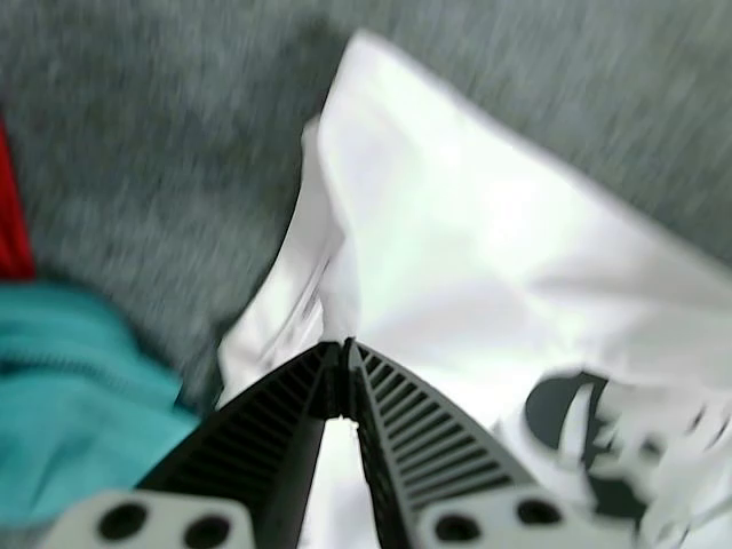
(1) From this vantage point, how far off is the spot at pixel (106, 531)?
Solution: About 7.0 cm.
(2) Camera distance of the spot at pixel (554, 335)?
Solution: About 20.2 cm.
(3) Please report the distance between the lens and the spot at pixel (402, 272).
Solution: About 19.1 cm.
